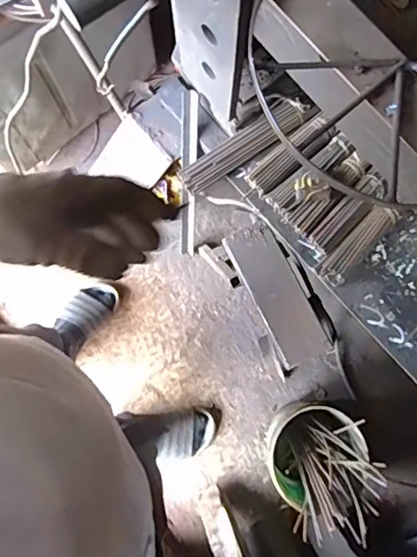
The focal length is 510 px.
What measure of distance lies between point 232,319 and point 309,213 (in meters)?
0.464

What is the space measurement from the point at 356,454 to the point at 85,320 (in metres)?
0.649

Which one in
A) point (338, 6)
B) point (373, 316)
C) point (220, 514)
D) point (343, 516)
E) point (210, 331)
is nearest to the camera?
point (338, 6)

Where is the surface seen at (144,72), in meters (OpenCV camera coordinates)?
(-0.168, -0.541, 1.279)

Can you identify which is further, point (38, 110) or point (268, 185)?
point (38, 110)

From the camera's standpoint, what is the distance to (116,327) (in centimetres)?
127.5

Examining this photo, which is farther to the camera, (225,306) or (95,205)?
(225,306)

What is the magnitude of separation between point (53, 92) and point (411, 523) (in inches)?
46.10

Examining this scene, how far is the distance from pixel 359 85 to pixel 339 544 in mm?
949

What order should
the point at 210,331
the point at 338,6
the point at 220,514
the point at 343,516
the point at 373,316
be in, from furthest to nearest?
1. the point at 210,331
2. the point at 220,514
3. the point at 343,516
4. the point at 373,316
5. the point at 338,6

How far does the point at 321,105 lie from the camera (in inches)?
36.04

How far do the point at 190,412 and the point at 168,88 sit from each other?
2.384 ft

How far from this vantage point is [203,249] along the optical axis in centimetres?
125.8

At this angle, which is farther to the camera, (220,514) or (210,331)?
(210,331)

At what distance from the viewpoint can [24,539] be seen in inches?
10.91

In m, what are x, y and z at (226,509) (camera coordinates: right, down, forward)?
(0.040, 0.468, 1.169)

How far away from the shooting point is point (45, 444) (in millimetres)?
315

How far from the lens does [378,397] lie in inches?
48.93

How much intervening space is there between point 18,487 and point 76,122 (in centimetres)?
109.6

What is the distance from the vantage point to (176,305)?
1283 millimetres

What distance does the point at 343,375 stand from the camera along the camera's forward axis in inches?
48.82

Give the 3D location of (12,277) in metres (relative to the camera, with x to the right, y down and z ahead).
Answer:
(-0.488, -0.011, 1.327)

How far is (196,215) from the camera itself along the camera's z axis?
128.9cm
